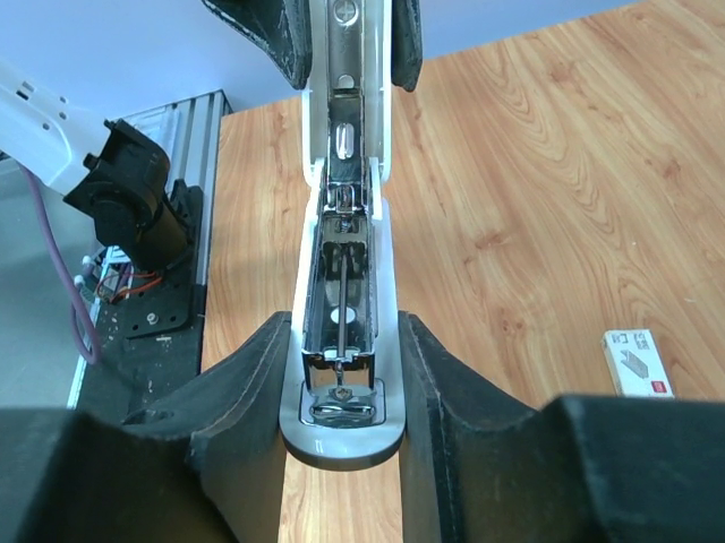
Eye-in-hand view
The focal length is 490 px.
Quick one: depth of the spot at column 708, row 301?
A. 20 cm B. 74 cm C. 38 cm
C.
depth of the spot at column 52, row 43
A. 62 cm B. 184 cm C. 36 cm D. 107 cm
A.
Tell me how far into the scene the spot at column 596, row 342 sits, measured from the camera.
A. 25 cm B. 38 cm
B.
